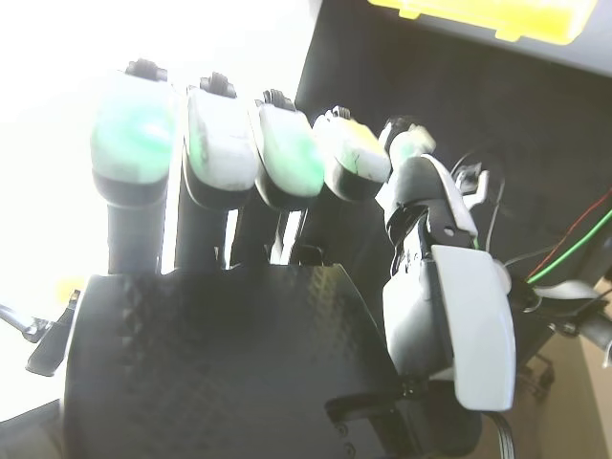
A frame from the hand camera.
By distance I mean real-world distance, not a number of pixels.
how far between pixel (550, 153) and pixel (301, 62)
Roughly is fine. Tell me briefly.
About 55 centimetres.
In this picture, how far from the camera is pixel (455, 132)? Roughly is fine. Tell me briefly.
Its depth is about 63 centimetres.
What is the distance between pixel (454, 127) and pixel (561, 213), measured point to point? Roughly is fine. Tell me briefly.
It's about 32 centimetres.
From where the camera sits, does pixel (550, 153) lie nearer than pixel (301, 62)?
No
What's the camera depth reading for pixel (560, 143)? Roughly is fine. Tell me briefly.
Approximately 62 centimetres.
